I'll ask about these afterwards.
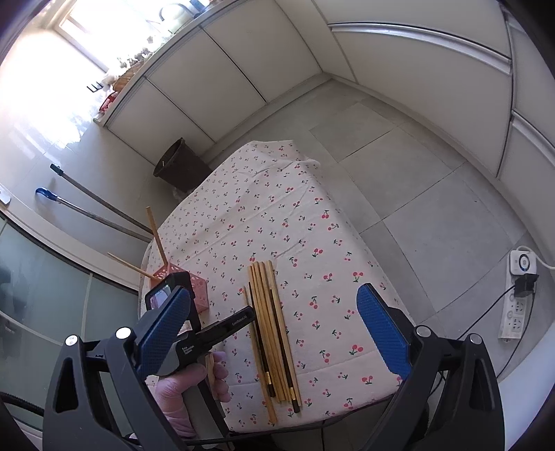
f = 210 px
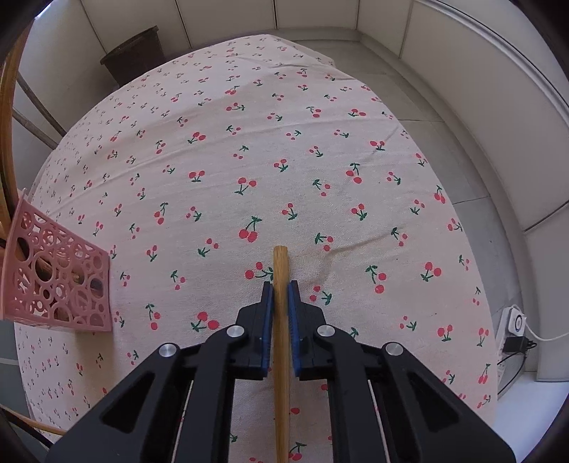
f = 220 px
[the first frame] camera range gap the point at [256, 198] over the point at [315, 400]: 0.248m
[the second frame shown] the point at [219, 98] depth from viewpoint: 0.187m
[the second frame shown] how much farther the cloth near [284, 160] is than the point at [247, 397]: 0.055m
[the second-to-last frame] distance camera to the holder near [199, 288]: 0.404m
